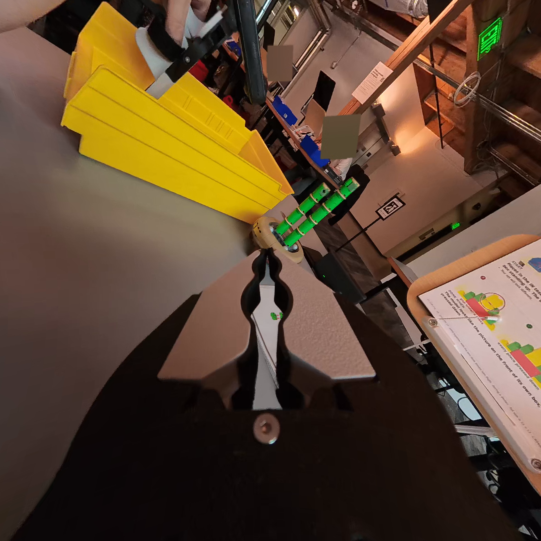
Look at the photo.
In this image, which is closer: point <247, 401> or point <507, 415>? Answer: point <247, 401>
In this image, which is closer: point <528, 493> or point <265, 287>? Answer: point <265, 287>
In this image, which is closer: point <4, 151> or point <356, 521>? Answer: point <356, 521>
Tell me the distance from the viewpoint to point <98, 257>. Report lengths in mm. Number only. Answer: 198
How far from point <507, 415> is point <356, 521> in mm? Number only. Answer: 440
